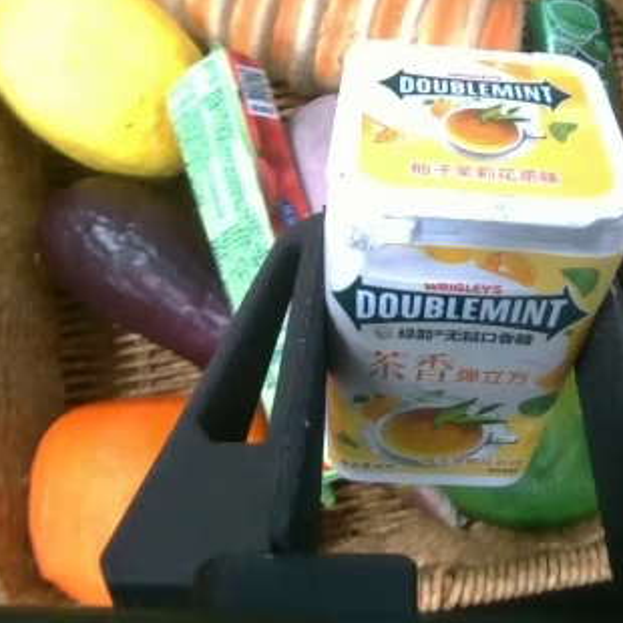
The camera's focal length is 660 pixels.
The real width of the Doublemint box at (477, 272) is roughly 0.046 m.
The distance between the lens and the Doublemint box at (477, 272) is 0.102 m.
